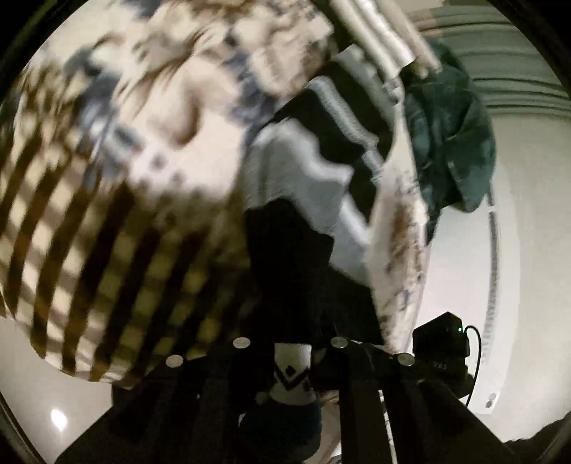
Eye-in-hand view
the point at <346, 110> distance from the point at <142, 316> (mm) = 314
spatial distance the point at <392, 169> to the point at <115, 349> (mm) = 572
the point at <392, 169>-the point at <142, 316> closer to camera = point at <142, 316>
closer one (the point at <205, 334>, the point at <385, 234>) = point at <205, 334>
